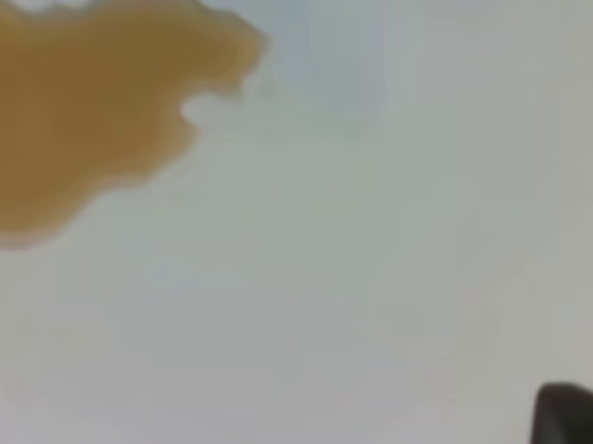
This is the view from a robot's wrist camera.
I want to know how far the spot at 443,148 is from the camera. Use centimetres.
20.3
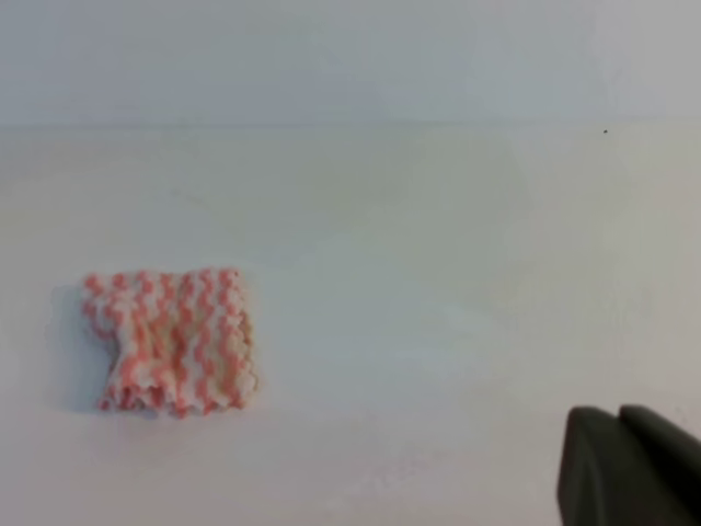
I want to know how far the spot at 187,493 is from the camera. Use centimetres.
31.8
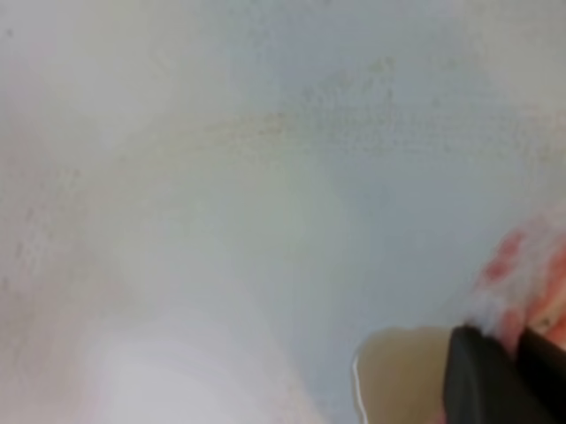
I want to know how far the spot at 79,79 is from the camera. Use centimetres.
21.6
